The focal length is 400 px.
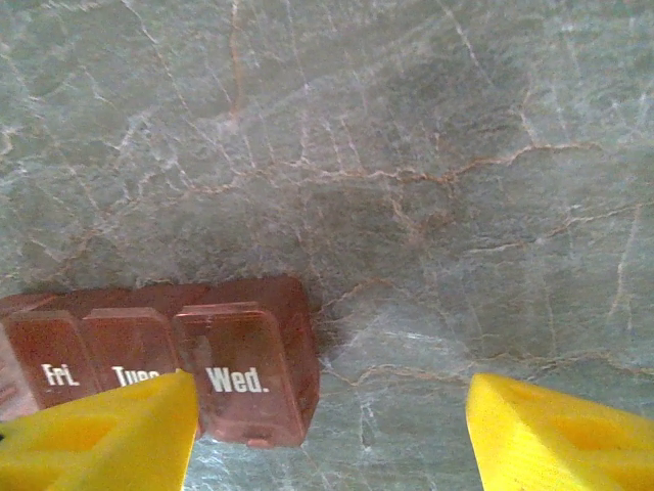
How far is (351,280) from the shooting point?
106mm

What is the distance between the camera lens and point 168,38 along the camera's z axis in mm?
98

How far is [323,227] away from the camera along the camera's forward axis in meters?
0.103

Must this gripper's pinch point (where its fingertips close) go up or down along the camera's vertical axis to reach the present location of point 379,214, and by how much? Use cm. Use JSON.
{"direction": "up", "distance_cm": 4.2}

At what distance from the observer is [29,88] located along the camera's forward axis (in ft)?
0.373

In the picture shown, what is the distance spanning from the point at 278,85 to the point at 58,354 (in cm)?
9.5

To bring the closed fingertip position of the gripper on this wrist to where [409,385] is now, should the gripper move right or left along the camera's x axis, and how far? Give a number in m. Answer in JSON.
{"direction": "right", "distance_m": 0.021}

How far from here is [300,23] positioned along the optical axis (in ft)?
0.294

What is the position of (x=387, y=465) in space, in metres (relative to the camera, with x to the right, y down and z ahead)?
(0.017, 0.068, 0.121)

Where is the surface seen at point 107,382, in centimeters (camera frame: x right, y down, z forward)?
(-6.1, 3.8, 10.9)

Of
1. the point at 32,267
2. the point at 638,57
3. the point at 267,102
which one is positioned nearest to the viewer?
the point at 638,57

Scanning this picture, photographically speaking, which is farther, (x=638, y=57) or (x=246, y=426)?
(x=246, y=426)

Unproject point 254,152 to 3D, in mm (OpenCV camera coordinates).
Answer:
(-19, -23, 102)

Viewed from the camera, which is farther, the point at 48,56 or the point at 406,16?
the point at 48,56

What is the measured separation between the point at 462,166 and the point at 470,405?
0.055 meters

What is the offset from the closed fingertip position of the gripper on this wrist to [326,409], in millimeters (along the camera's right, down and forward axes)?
(-2, 15, 27)

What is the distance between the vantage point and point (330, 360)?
0.377 feet

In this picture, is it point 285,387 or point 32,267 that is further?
point 32,267

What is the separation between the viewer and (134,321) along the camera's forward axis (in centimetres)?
9.9

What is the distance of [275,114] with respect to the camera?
9.7 centimetres

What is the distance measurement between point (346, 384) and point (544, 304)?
5.7cm

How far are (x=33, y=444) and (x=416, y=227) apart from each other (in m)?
0.084

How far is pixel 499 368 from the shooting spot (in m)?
0.102

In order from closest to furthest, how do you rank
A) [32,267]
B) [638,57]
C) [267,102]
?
[638,57] < [267,102] < [32,267]

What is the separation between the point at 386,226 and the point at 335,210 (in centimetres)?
1.3

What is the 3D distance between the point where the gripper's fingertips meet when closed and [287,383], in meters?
0.011

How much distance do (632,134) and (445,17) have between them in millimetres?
45
